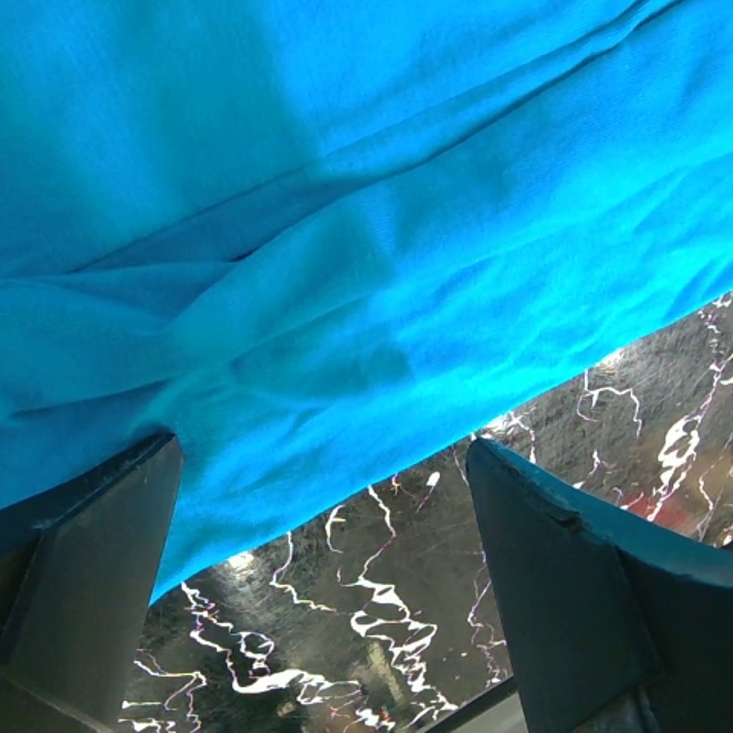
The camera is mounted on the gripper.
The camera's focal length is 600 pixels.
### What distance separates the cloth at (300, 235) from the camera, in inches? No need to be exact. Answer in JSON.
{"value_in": 5}

